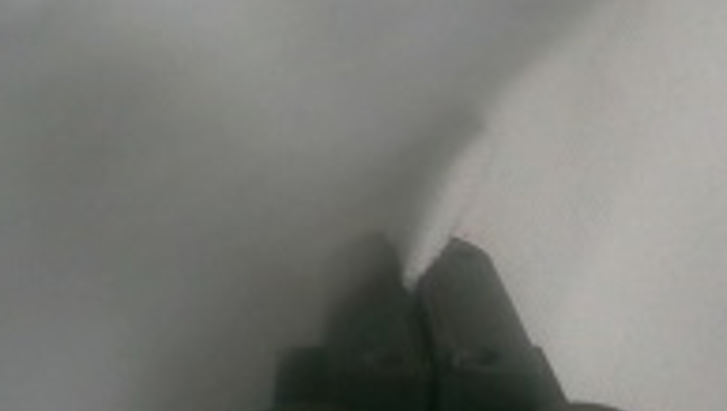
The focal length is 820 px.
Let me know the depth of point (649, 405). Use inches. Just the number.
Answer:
5.0
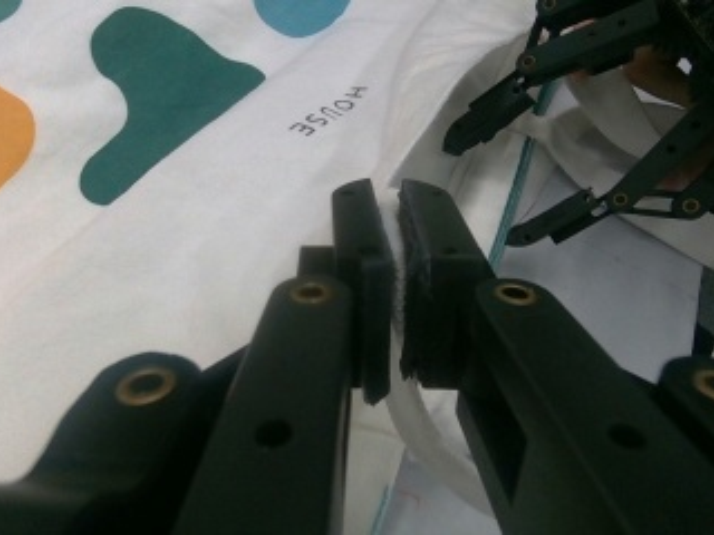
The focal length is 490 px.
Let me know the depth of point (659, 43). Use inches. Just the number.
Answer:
7.3
